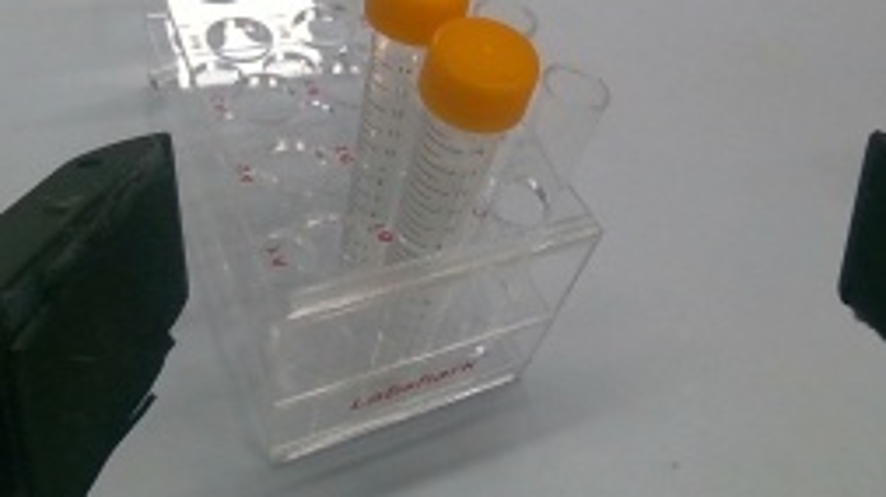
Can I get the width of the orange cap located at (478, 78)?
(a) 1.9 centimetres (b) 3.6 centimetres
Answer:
(a) 1.9 centimetres
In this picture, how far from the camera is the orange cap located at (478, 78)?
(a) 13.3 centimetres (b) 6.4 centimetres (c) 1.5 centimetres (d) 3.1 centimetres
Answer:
(a) 13.3 centimetres
